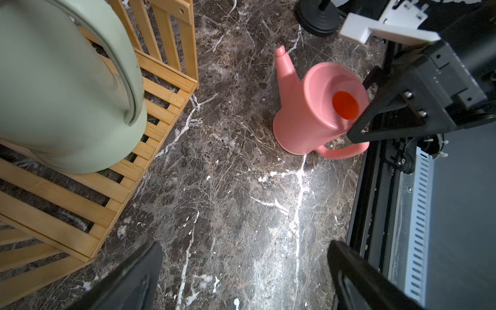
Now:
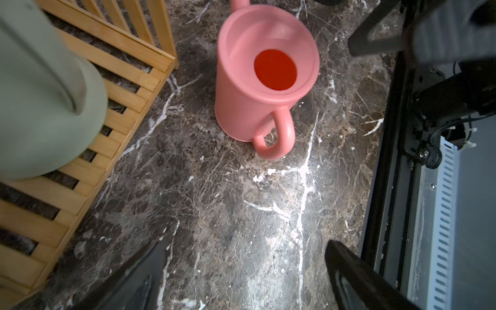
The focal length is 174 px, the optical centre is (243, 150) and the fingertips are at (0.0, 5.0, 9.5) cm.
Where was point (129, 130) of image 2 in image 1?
[161, 138]
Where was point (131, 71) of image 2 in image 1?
[163, 91]
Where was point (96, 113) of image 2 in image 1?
[140, 124]
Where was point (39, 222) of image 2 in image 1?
[94, 207]
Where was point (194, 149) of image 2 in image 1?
[211, 154]
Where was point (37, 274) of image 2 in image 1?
[93, 248]
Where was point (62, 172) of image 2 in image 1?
[111, 170]
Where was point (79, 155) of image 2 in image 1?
[125, 157]
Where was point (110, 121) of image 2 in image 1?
[147, 131]
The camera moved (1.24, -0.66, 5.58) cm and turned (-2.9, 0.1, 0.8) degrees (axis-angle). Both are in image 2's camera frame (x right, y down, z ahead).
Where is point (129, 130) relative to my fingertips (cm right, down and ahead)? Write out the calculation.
In image 1: (161, 138)
Lens distortion: small
With the camera's turn undone = (161, 138) rotated by (2.9, -0.1, -0.8) degrees = (160, 130)
Shift in x = 160 - 129 = 31 px
Pixels from centre = 160 - 243 = -83 px
Depth = (focal length · move right - pixels from centre · move ahead) / shift = (174 · 1.24 - (-83) · 5.58) / 31 = (215.76 - (-463.14)) / 31 = 678.9 / 31 = 21.9 cm
Right of the camera ≈ -14.4 cm
Down from the camera ≈ -2.3 cm
Offset = (right, down, depth) - fingertips = (-14.4, -2.3, 21.9) - (0.0, 5.0, 9.5) = (-14.4, -7.3, 12.4) cm
Is that point where the fingertips would close? no
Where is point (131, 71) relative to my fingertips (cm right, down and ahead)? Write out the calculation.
In image 1: (163, 91)
Lens distortion: small
With the camera's turn undone = (163, 91) rotated by (2.9, -0.1, -0.8) degrees = (160, 82)
Shift in x = 160 - 131 = 29 px
Pixels from centre = 160 - 243 = -83 px
Depth = (focal length · move right - pixels from centre · move ahead) / shift = (174 · 1.24 - (-83) · 5.58) / 29 = (215.76 - (-463.14)) / 29 = 678.9 / 29 = 23.4 cm
Right of the camera ≈ -15.1 cm
Down from the camera ≈ -10.0 cm
Offset = (right, down, depth) - fingertips = (-15.1, -10.0, 23.4) - (0.0, 5.0, 9.5) = (-15.1, -15.0, 13.9) cm
Is that point where the fingertips would close? no
